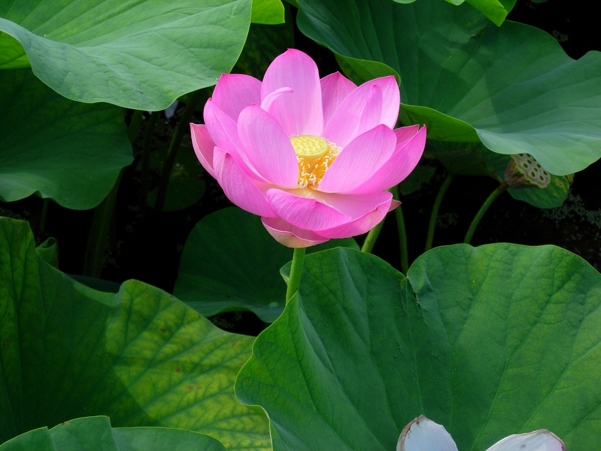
[INFO] real distance the flower center at (313, 158) to the pink petal at (303, 96): 6.5 cm.
[INFO] real distance the pink lotus flower at (308, 148) to the dried lotus seed pod at (526, 173): 43.6 cm.
[INFO] real distance pixel (541, 60) to pixel (97, 160): 55.3 cm.
[INFO] real distance pixel (136, 324) to pixel (154, 243): 44.3 cm.
[INFO] pixel (136, 324) distance to camera: 73.8 cm.
[INFO] greater camera distance (the dried lotus seed pod, the flower center): The dried lotus seed pod.
[INFO] pixel (154, 243) vs the pink lotus flower nearer: The pink lotus flower.
